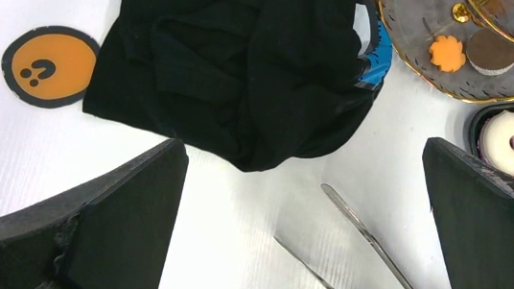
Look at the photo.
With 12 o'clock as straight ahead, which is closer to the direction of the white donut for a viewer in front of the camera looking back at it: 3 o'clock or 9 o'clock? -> 9 o'clock
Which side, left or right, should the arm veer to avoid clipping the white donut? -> left
